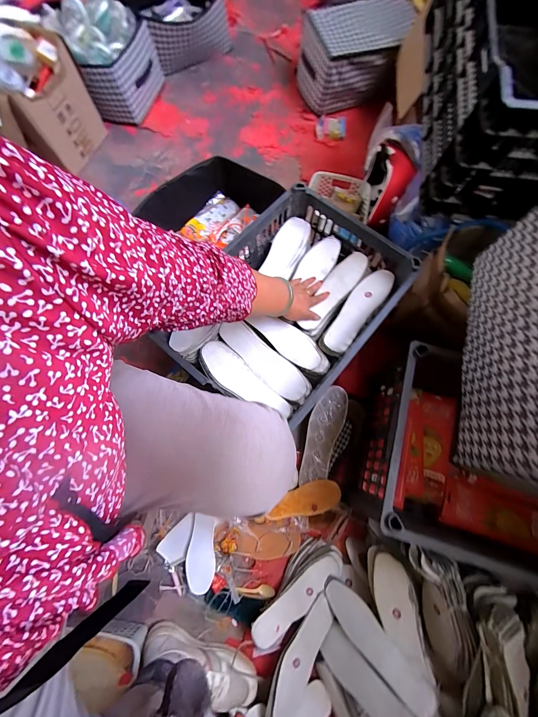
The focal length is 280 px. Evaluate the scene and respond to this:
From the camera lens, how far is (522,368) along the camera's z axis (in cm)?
36.8

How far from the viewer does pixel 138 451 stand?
31.4 centimetres

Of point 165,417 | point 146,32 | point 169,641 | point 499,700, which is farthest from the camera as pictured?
point 146,32

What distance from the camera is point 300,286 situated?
63.3cm

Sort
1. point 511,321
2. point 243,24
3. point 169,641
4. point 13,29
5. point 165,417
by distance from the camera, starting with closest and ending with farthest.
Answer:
point 165,417 < point 511,321 < point 169,641 < point 13,29 < point 243,24

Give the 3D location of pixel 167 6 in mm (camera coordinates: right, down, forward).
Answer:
(-493, -1717, 1361)

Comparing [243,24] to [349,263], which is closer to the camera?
[349,263]

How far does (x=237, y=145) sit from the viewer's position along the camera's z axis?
108.2 centimetres

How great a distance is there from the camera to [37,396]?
174mm

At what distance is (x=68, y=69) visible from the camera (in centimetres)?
93.7

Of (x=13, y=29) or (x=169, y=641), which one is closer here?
(x=169, y=641)

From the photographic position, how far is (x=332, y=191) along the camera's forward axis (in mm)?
924

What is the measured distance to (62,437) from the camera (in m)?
0.190

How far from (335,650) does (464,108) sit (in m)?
1.073

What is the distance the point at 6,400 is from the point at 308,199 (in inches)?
26.12

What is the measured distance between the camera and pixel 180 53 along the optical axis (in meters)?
1.229

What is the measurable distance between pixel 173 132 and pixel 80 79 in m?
0.321

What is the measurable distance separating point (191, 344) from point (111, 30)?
136.6 centimetres

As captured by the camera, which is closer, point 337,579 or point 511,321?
point 511,321

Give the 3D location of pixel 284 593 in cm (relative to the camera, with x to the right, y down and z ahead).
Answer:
(3.3, 51.2, 60.8)

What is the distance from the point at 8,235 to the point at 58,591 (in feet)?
0.761

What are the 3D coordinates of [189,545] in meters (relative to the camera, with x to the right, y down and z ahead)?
(-0.185, 0.437, 0.650)

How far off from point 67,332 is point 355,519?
720 millimetres
